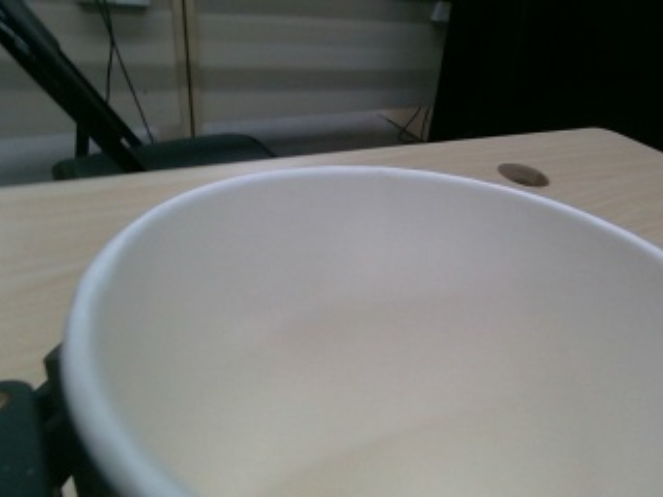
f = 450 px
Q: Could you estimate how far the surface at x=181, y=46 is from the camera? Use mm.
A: From the lens, the surface at x=181, y=46 is about 1308 millimeters away.
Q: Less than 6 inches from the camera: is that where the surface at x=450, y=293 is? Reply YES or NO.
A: YES
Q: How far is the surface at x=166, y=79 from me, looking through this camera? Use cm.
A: Looking through the camera, the surface at x=166, y=79 is about 134.2 centimeters away.
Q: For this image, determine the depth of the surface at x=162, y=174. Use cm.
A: From the viewpoint of this photo, the surface at x=162, y=174 is 34.0 centimeters away.
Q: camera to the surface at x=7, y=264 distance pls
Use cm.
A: From the viewpoint of this photo, the surface at x=7, y=264 is 24.5 centimeters away.
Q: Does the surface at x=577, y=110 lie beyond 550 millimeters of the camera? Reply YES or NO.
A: YES
